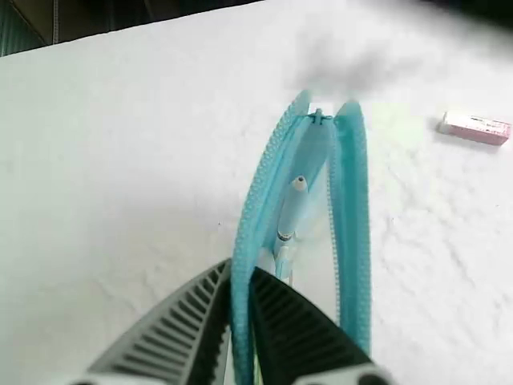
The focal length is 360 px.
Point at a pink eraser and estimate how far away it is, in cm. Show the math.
Location: (474, 127)
Opposite edges: (471, 140), (476, 116)
Size in the image = sqrt((476 - 471)^2 + (140 - 116)^2) = 25 px
True size ≈ 2.3 cm
Distance from the camera = focal length * true size / size in the image = 360 * 2.3 / 25 = 33.1 cm
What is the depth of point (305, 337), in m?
0.090
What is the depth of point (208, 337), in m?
0.093
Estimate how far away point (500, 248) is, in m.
0.308
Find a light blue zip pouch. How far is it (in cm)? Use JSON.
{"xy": [321, 200], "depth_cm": 33.7}
